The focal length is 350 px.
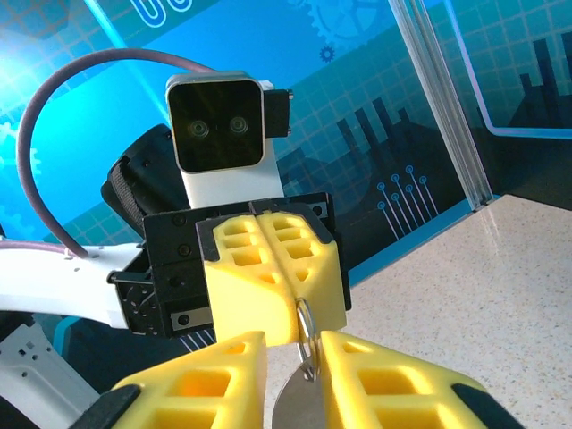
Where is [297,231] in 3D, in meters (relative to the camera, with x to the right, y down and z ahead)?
(0.004, 0.005, 0.143)

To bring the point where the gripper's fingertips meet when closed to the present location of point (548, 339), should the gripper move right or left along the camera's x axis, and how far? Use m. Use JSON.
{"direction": "right", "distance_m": 0.322}

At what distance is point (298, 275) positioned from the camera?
0.118 m

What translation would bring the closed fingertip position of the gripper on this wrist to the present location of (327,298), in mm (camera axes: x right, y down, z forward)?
(12, -8, 25)

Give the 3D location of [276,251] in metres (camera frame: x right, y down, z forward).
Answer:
(-0.004, 0.012, 0.129)

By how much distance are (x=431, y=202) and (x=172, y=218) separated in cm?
74.3

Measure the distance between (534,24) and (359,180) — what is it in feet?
1.259

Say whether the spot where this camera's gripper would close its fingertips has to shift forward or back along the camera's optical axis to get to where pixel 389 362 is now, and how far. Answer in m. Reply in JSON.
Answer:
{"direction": "back", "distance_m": 0.021}

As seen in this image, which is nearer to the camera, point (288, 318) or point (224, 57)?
point (288, 318)

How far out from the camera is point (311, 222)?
0.147 meters

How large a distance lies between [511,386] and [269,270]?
43.2cm

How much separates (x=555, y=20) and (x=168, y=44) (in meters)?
0.595

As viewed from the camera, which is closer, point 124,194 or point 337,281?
point 337,281

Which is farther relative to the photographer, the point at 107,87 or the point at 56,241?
the point at 56,241

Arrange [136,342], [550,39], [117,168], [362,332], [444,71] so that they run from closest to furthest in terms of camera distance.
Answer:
[117,168]
[550,39]
[362,332]
[444,71]
[136,342]

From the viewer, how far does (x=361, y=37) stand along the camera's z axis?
26.89 inches

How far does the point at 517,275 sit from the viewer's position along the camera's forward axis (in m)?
0.535

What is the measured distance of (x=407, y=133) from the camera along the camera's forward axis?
2.455ft

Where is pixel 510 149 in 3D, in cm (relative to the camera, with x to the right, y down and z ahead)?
(42.2, -12.9, 65.4)

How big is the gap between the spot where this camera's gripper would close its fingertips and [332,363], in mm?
23

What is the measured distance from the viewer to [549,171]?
0.596 m

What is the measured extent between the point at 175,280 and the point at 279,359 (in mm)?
533

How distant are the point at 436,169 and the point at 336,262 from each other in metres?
0.738

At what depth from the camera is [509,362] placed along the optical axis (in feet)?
1.408

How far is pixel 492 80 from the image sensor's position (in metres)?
0.607

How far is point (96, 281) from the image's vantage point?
28.3 centimetres

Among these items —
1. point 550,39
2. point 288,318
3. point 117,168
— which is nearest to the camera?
point 288,318
